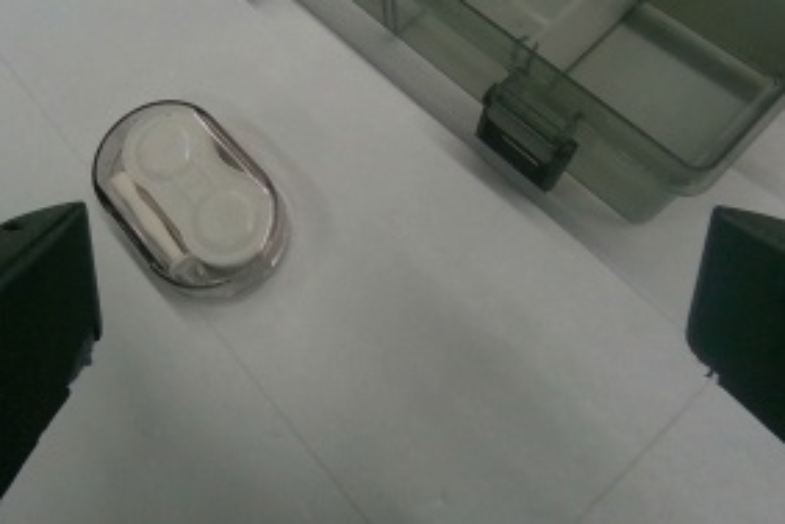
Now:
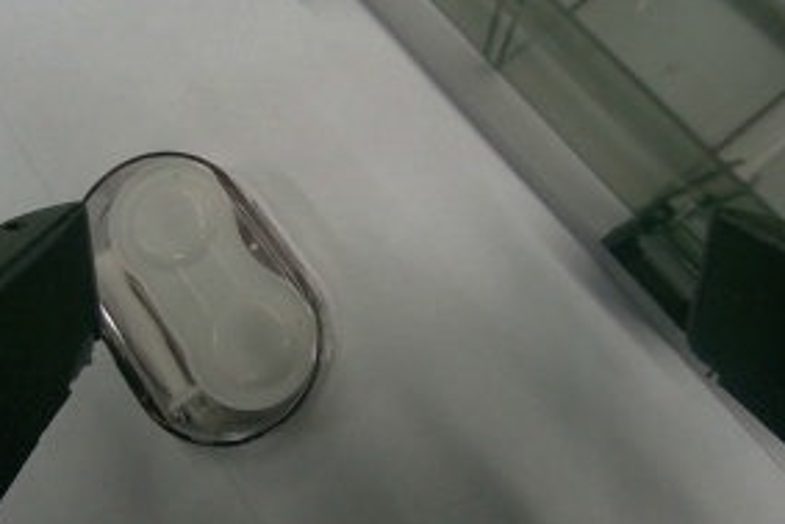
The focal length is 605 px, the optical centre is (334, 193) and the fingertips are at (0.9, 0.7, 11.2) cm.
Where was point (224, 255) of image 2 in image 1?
[206, 165]
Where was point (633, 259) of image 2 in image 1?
[494, 137]
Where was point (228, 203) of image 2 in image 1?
[207, 131]
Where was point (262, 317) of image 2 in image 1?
[234, 202]
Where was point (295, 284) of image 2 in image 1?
[257, 178]
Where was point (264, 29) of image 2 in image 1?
[230, 28]
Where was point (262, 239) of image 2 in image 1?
[232, 152]
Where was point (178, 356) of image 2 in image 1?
[174, 235]
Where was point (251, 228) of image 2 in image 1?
[224, 146]
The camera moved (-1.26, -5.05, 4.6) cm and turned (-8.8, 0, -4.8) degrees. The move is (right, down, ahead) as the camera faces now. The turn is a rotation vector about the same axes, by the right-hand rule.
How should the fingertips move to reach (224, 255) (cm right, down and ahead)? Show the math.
Same point in image 1: (206, 165)
Lens distortion: small
With the camera's turn undone = (206, 165) rotated by (8.8, 0, 4.8) degrees = (210, 60)
Parallax in y = 60 - 255 = -195 px
Pixels from centre = 60 - 193 = -133 px
Depth = (focal length * move down - pixels from centre * move ahead) / parallax = (605 * (-5.05) - (-133) * 4.6) / (-195) = (-3055.25 - (-611.8)) / (-195) = -2443.45 / (-195) = 12.5 cm
Right of the camera = (x - centre x) * depth / focal length = (224 - 334) * 12.5 / 605 = -2.3 cm
Down from the camera = (y - centre y) * depth / focal length = (255 - 193) * 12.5 / 605 = 1.3 cm
From the fingertips = (right, down, depth) - fingertips = (-2.3, 1.3, 12.5) - (0.9, 0.7, 11.2) = (-3.2, 0.6, 1.3) cm
Between the fingers? maybe
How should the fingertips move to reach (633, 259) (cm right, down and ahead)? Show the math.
Same point in image 1: (494, 137)
Lens distortion: small
With the camera's turn undone = (494, 137) rotated by (8.8, 0, 4.8) degrees = (506, 55)
Parallax in y = 55 - 259 = -204 px
Pixels from centre = 55 - 193 = -138 px
Depth = (focal length * move down - pixels from centre * move ahead) / parallax = (605 * (-5.05) - (-138) * 4.6) / (-204) = (-3055.25 - (-634.8)) / (-204) = -2420.45 / (-204) = 11.9 cm
Right of the camera = (x - centre x) * depth / focal length = (633 - 334) * 11.9 / 605 = 5.9 cm
Down from the camera = (y - centre y) * depth / focal length = (259 - 193) * 11.9 / 605 = 1.3 cm
From the fingertips = (right, down, depth) - fingertips = (5.9, 1.3, 11.9) - (0.9, 0.7, 11.2) = (5.0, 0.6, 0.7) cm
Between the fingers? no
